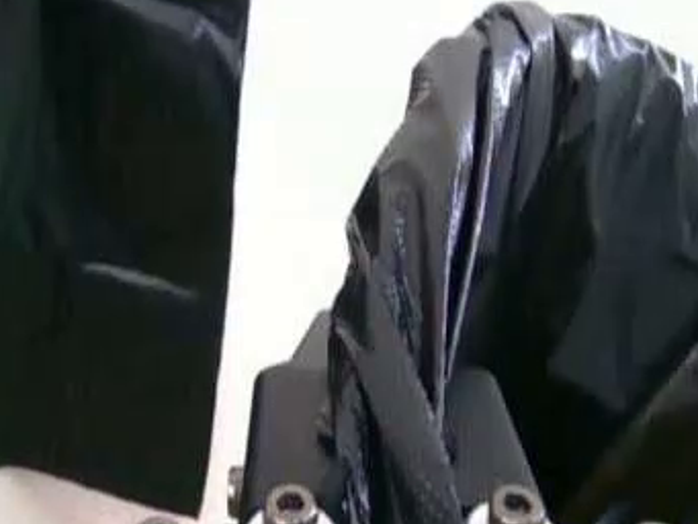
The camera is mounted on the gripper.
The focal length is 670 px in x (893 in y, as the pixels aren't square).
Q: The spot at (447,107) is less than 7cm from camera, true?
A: No.
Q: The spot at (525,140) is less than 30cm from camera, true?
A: Yes.
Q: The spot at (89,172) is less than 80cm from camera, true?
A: Yes.
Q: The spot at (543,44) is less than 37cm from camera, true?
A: Yes.
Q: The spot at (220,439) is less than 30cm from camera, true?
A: No.
